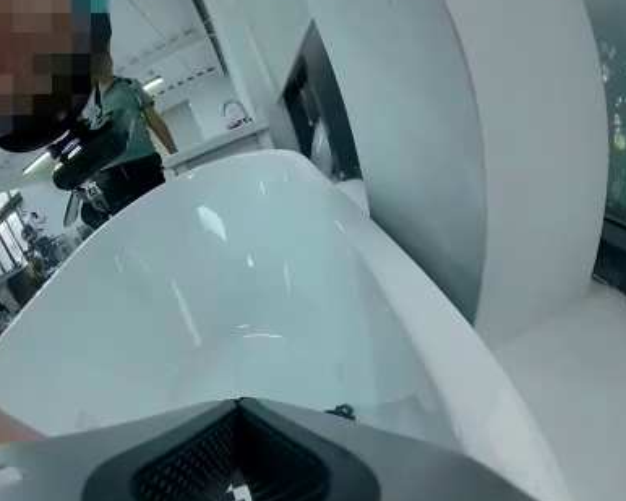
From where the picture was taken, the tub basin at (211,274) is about 72.9 centimeters away.
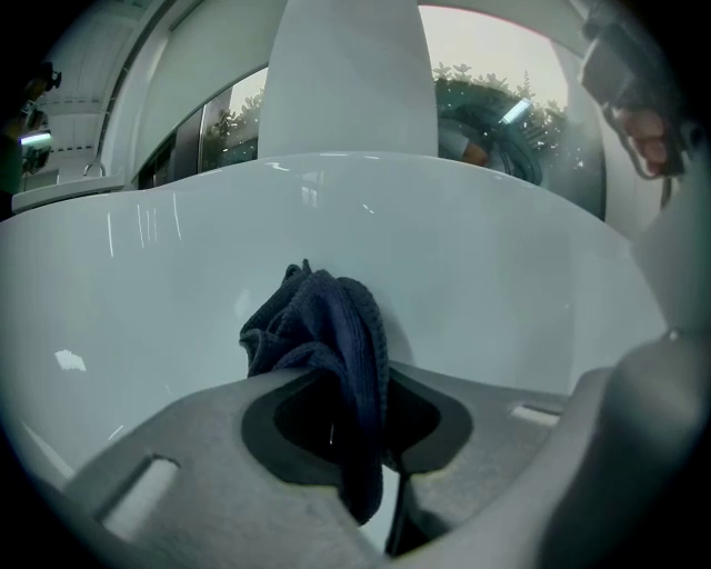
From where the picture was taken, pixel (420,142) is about 12.3 centimeters away.
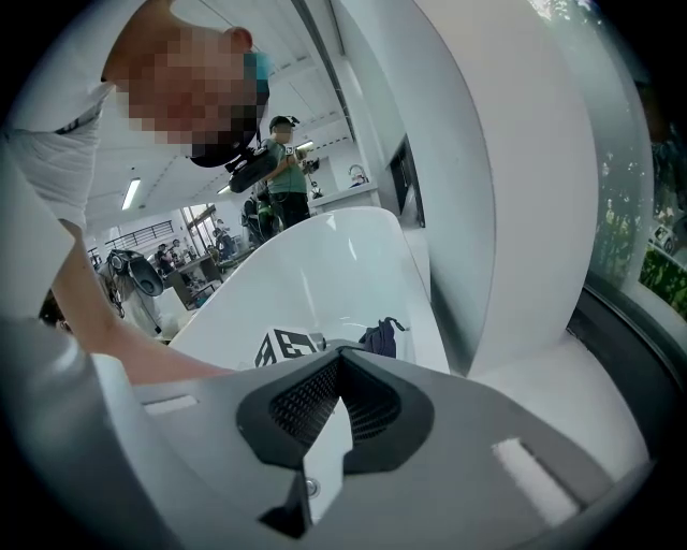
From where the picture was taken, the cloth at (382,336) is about 25.2 centimeters away.
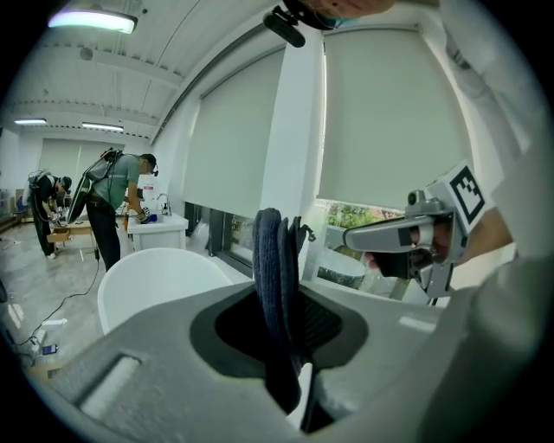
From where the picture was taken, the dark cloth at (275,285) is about 8.1 centimeters away.
